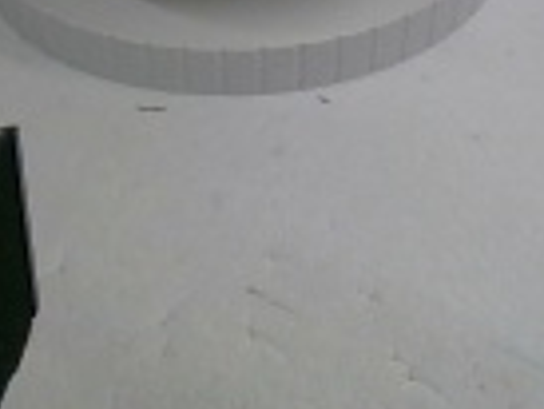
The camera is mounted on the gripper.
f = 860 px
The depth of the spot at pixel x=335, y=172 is 0.21 meters.
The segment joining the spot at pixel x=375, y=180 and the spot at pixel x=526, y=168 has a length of 0.04 meters.
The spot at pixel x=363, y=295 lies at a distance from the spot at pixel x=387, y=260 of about 0.01 meters.
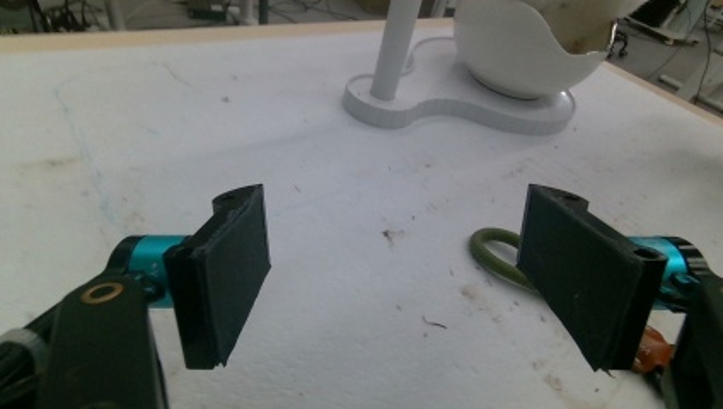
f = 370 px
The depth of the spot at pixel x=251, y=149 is 0.23 meters.
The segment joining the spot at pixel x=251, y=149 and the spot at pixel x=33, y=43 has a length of 0.19 meters.
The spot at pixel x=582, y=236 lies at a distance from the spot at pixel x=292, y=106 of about 0.23 meters.
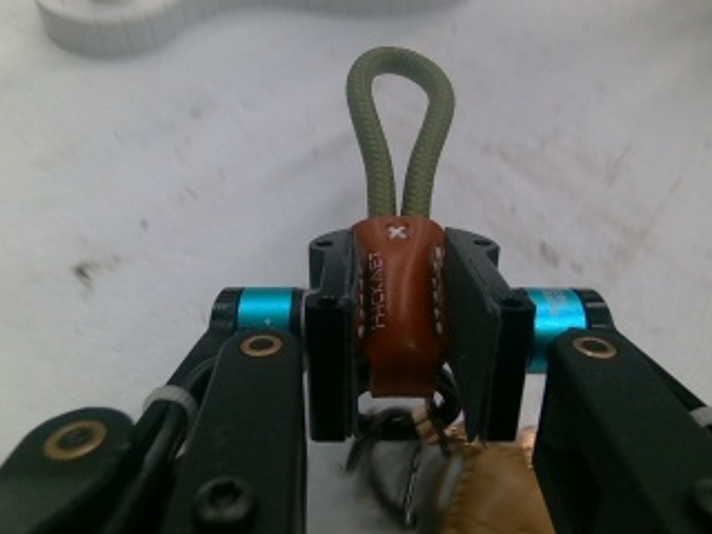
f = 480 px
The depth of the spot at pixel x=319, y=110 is 0.19 meters.
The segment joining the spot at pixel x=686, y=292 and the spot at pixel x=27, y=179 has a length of 0.22 meters.
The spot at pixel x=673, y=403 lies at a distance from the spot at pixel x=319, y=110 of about 0.16 meters.
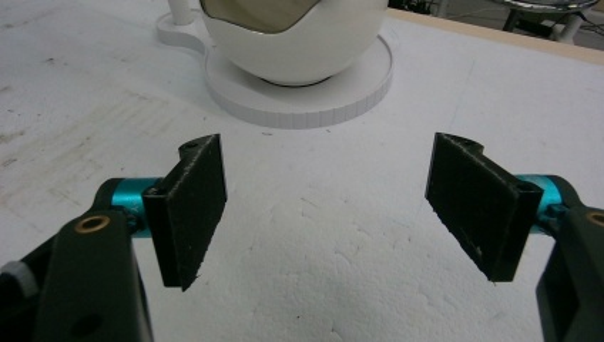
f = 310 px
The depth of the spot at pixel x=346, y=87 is 0.24 meters.
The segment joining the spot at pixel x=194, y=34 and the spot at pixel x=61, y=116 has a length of 0.14 meters.
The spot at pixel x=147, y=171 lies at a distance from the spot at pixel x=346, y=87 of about 0.16 meters.
